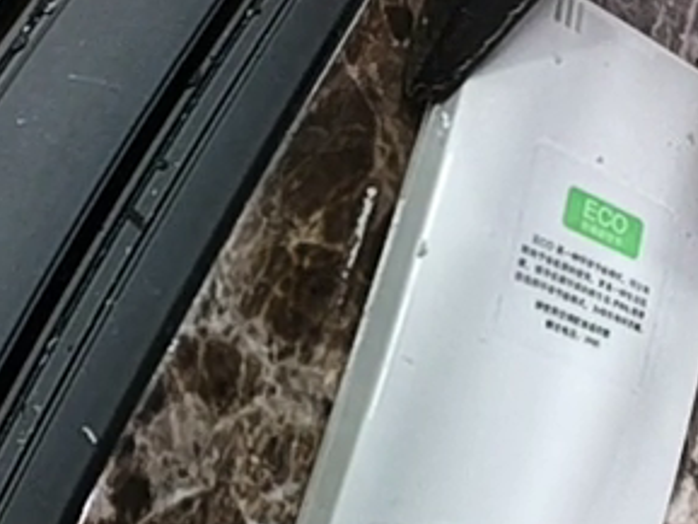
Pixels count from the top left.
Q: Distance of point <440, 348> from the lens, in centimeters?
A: roughly 10.9 centimeters
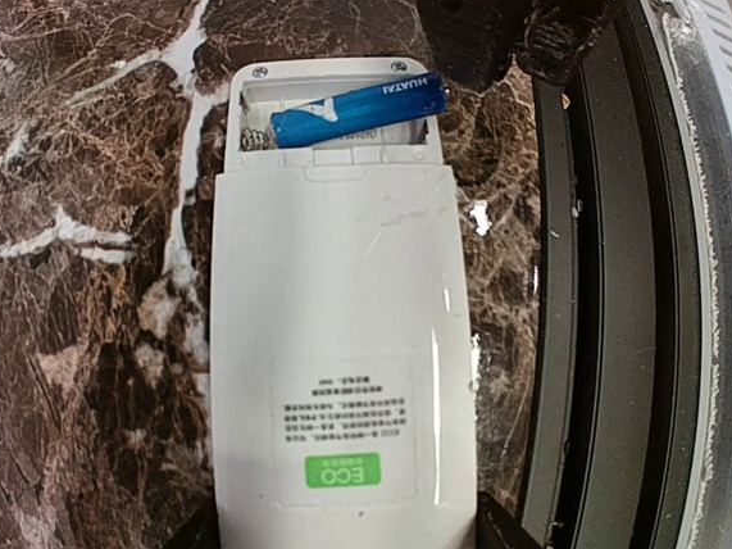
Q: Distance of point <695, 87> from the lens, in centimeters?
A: roughly 12.6 centimeters
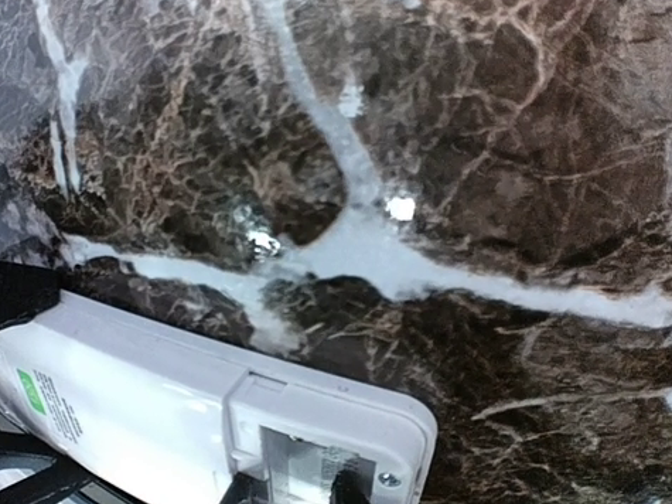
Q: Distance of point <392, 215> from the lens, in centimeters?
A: roughly 6.9 centimeters
